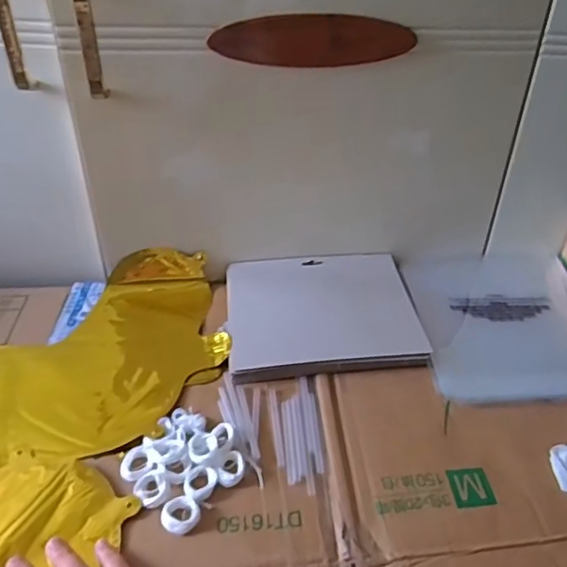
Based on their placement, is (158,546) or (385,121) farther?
(385,121)

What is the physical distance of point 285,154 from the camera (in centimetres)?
70.6

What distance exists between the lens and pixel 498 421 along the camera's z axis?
52.1cm

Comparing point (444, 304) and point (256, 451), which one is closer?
point (256, 451)

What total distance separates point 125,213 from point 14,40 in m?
0.26

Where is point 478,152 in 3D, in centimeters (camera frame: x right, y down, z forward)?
(22.9, -15.3, 64.0)

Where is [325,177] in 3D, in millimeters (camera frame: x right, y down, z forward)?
(53, -134, 701)

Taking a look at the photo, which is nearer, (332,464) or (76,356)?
(332,464)

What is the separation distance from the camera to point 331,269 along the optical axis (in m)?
0.67

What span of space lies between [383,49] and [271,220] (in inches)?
10.96

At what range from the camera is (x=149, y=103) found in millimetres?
685

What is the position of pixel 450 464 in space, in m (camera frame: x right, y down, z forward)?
(0.144, 0.154, 0.493)

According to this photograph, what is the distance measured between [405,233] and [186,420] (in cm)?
35.1

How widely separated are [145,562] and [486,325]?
1.330 feet

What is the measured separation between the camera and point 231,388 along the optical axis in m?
0.55

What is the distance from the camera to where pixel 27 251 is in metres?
0.68

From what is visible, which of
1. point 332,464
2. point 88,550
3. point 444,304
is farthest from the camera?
point 444,304

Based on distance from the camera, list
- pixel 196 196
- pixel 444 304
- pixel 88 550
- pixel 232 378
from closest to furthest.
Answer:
pixel 88 550 → pixel 232 378 → pixel 444 304 → pixel 196 196

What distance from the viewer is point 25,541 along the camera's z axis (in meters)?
0.44

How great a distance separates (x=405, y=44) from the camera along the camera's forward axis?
525 mm

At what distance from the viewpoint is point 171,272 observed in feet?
2.16

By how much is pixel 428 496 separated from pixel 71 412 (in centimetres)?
31.4

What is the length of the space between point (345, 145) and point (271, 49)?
183mm
